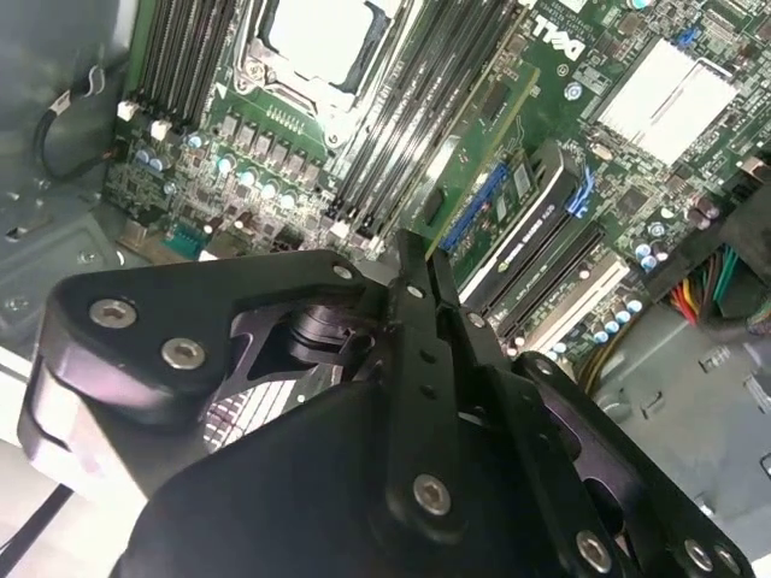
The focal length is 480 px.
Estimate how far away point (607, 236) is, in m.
0.26
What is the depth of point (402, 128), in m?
0.25
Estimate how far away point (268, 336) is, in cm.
10.7
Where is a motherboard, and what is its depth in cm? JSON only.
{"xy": [590, 131], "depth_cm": 23.8}
